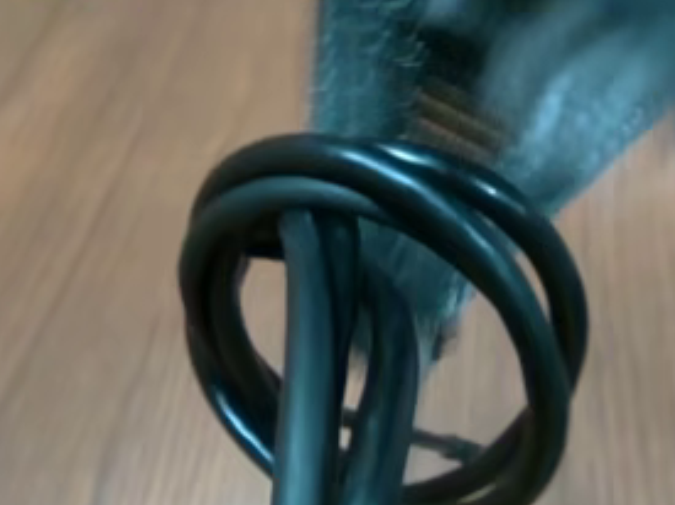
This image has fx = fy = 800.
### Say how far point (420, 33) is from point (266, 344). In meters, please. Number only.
0.417

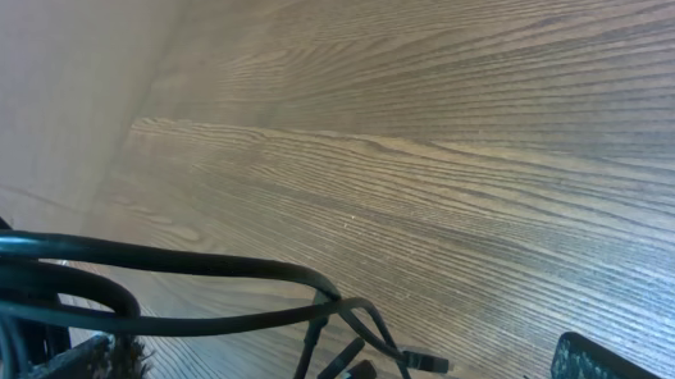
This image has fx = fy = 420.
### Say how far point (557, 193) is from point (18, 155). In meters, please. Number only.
0.917

